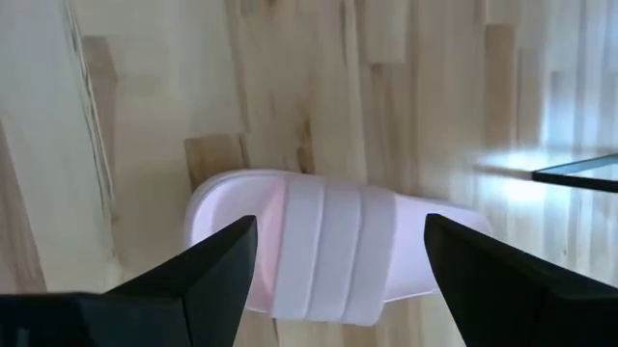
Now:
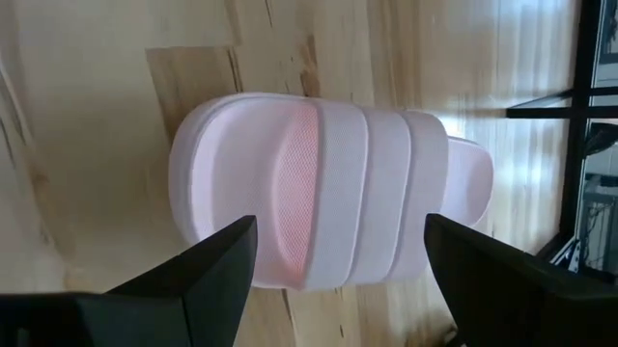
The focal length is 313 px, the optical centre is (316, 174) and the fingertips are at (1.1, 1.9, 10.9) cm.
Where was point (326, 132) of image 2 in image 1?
[289, 204]
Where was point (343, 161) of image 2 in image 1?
[298, 225]
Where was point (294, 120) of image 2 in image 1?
[276, 192]
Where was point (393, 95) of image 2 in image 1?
[387, 163]
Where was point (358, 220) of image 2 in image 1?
[313, 271]
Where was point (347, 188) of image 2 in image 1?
[301, 244]
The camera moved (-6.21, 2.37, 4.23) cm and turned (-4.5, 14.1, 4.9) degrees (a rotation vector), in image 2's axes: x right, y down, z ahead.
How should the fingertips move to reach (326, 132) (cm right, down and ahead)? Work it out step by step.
Match in image 1: (289, 204)
Lens distortion: small
Without the rotation = (289, 204) rotated by (4.5, -14.1, -4.9) degrees = (210, 186)
Disparity in x = 210 − 326 = -116 px
Pixels from centre = 210 − 316 = -106 px
Depth = (focal length × move right − pixels from centre × move ahead) / disparity = (313 × (-6.21) − (-106) × 4.23) / (-116) = (-1943.73 − (-448.38)) / (-116) = -1495.35 / (-116) = 12.9 cm
Right of the camera = (x − centre x) × depth / focal length = (326 − 316) × 12.9 / 313 = 0.4 cm
Down from the camera = (y − centre y) × depth / focal length = (132 − 174) × 12.9 / 313 = -1.7 cm
From the fingertips = (right, down, depth) − fingertips = (0.4, -1.7, 12.9) − (1.1, 1.9, 10.9) = (-0.7, -3.6, 2.0) cm
If I closed now, would that point be between the fingertips? no
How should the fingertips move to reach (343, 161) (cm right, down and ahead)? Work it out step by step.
Match in image 1: (298, 225)
Lens distortion: small
Without the rotation = (298, 225) rotated by (4.5, -14.1, -4.9) degrees = (222, 206)
Disparity in x = 222 − 343 = -121 px
Pixels from centre = 222 − 316 = -94 px
Depth = (focal length × move right − pixels from centre × move ahead) / disparity = (313 × (-6.21) − (-94) × 4.23) / (-121) = (-1943.73 − (-397.62)) / (-121) = -1546.11 / (-121) = 12.8 cm
Right of the camera = (x − centre x) × depth / focal length = (343 − 316) × 12.8 / 313 = 1.1 cm
Down from the camera = (y − centre y) × depth / focal length = (161 − 174) × 12.8 / 313 = -0.5 cm
From the fingertips = (right, down, depth) − fingertips = (1.1, -0.5, 12.8) − (1.1, 1.9, 10.9) = (0.0, -2.4, 1.9) cm
If I closed now, would that point be between the fingertips? no
